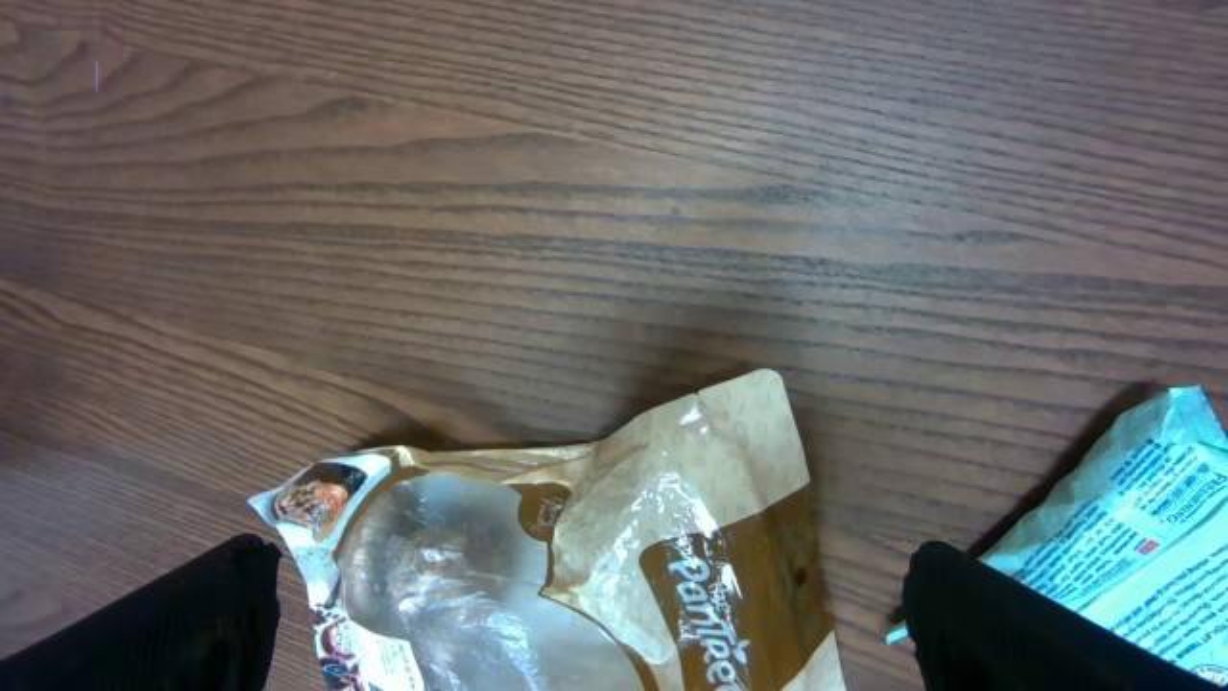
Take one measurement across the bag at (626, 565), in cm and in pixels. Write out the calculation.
Actual size ≈ 19.9 cm
Opposite edges: (316, 628), (816, 527)
Size in pixels = sqrt((816 - 316)^2 + (628 - 527)^2) = 510 px
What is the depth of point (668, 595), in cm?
21.2
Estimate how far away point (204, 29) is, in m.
0.272
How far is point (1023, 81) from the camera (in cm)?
20.9
